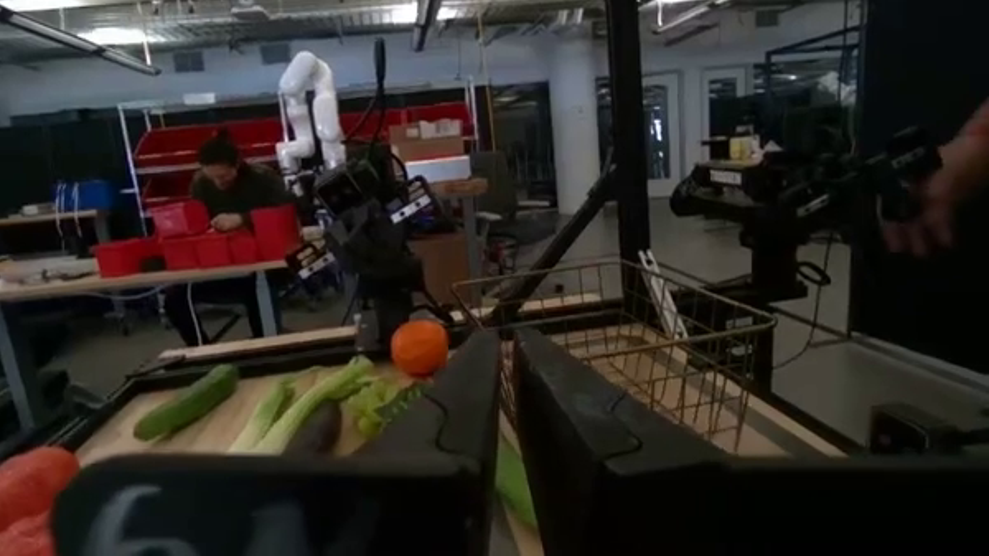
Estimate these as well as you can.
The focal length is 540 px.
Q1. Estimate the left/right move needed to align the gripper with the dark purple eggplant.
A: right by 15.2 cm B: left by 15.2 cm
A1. B

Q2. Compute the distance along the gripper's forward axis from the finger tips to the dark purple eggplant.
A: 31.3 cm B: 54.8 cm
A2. A

